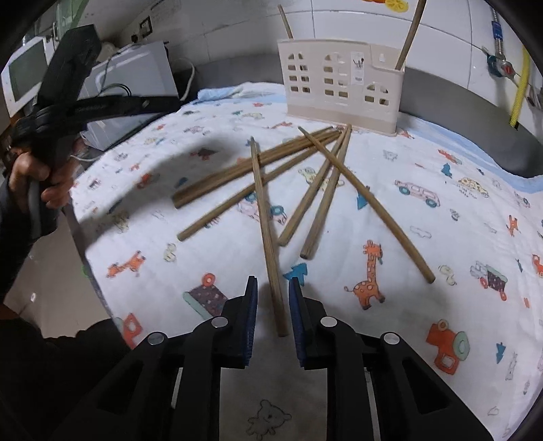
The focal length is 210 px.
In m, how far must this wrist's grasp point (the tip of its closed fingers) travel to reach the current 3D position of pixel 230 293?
0.031

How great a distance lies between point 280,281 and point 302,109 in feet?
0.957

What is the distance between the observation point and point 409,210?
0.164 meters

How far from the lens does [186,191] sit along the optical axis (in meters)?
0.214

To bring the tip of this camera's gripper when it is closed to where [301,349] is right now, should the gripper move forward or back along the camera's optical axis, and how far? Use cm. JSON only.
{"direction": "back", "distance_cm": 6.1}

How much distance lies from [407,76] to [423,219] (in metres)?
0.309

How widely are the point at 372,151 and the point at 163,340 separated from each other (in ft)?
0.910

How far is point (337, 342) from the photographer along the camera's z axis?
0.209ft

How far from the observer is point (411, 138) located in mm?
252

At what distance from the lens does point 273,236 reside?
0.540 ft

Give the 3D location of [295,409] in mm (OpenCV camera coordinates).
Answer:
(14, 100, 85)

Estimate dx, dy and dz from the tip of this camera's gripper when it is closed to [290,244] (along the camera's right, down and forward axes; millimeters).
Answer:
(14, -26, 30)

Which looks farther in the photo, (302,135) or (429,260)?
(302,135)

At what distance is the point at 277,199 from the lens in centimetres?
19.2

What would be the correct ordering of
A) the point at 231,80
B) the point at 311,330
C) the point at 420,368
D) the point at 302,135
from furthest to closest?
the point at 231,80, the point at 302,135, the point at 311,330, the point at 420,368

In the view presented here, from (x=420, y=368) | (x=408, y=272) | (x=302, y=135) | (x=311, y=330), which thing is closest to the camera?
(x=420, y=368)

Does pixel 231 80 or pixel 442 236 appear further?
pixel 231 80

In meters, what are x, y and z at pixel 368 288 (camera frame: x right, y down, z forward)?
(0.066, 0.039, 0.127)

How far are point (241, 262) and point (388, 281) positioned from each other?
0.109m

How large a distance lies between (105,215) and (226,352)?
271mm

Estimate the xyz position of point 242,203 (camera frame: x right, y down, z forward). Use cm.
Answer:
(-2.7, -2.5, 19.4)

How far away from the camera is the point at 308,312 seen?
0.279 ft

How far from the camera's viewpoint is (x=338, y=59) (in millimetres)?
204

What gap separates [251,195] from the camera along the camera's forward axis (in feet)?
0.658

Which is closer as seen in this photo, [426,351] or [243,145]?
[426,351]

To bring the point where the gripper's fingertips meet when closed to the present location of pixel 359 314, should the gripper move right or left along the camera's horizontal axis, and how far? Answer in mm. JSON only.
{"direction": "right", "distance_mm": 55}

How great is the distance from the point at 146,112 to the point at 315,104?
24.9cm
